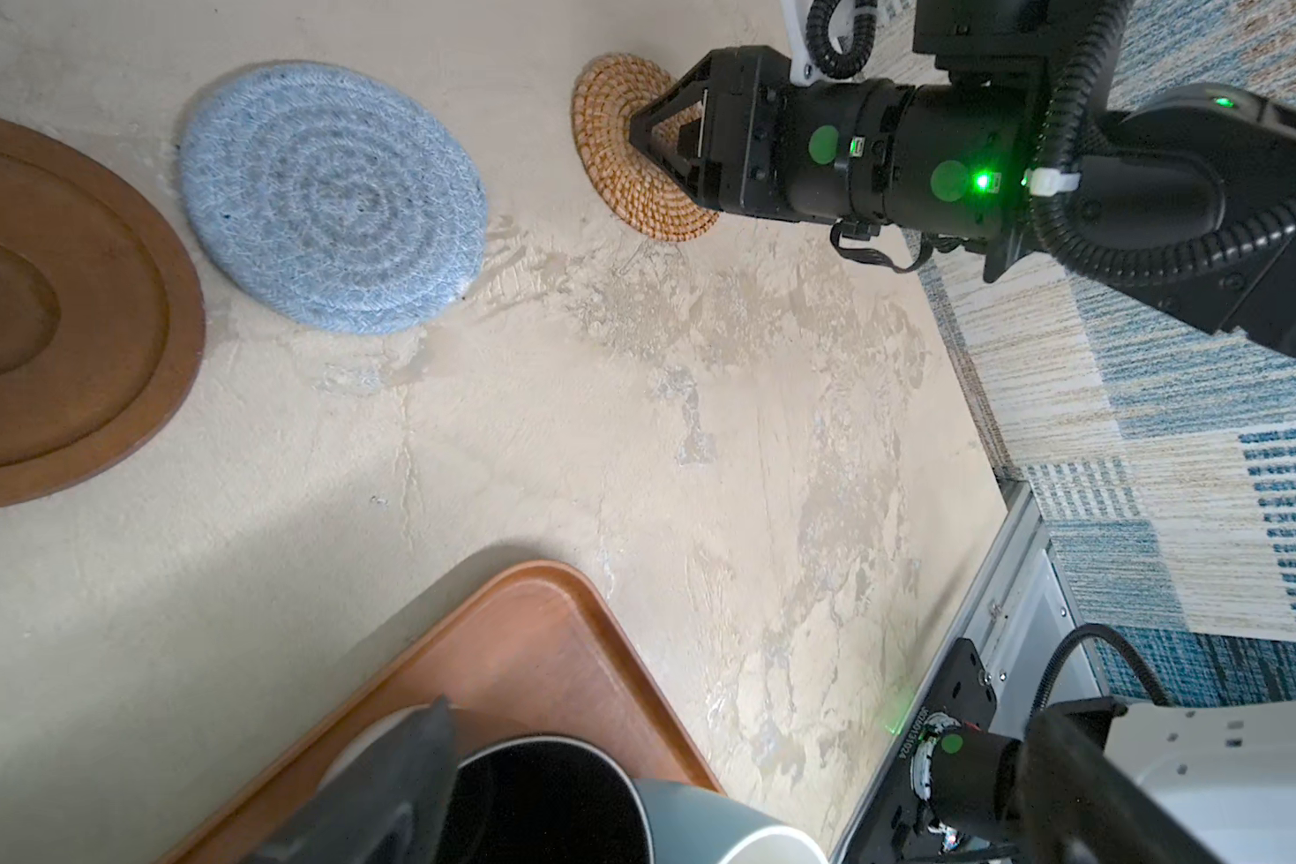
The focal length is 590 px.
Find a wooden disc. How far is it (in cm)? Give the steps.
Pixel: (59, 280)
Opposite edges: (62, 145), (62, 487)
Size in pixels = 487 - 145 = 342 px
Actual size ≈ 10.1 cm
Distance from the camera = focal length · actual size / size in pixels = 590 · 10.1 / 342 = 17.4 cm
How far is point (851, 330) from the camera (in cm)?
47.0
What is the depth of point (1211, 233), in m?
0.182
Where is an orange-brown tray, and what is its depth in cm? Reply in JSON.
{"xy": [530, 658], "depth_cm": 26.3}
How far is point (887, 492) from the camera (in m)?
0.467
